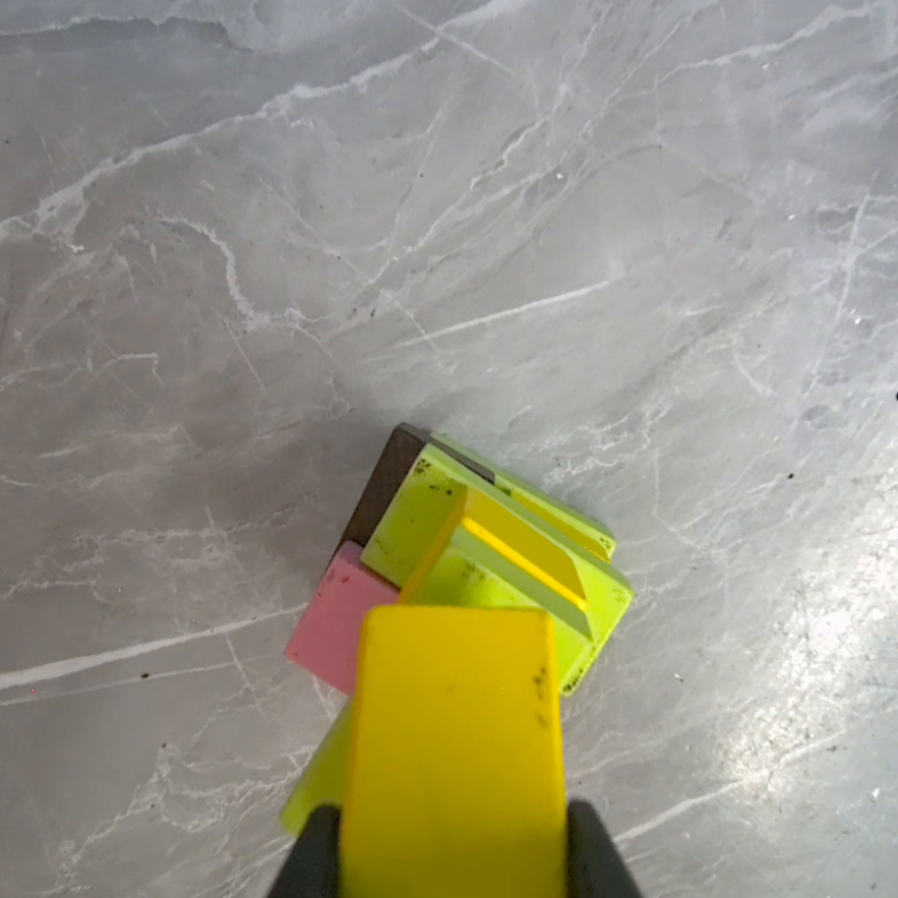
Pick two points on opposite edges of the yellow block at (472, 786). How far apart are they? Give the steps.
True span: about 2.8 cm
Edges: (347, 784), (563, 788)
Span in the image = sqrt((563 - 347)^2 + (788 - 784)^2) = 216 px
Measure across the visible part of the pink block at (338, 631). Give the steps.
True span: about 2.9 cm
Edges: (315, 675), (370, 571)
Span in the image = sqrt((370 - 315)^2 + (675 - 571)^2) = 118 px
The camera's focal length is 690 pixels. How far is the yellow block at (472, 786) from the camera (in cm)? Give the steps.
Depth = focal length * true span / span in the image = 690 * 2.8 / 216 = 8.9 cm
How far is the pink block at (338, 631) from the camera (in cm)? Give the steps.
Depth = focal length * true span / span in the image = 690 * 2.9 / 118 = 17.0 cm
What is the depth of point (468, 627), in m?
0.100
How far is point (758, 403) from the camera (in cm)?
19.8
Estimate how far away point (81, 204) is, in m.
0.205
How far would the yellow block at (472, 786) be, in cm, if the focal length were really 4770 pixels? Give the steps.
Depth = focal length * true span / span in the image = 4770 * 2.8 / 216 = 61.8 cm
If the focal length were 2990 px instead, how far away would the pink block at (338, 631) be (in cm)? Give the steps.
Depth = focal length * true span / span in the image = 2990 * 2.9 / 118 = 73.5 cm
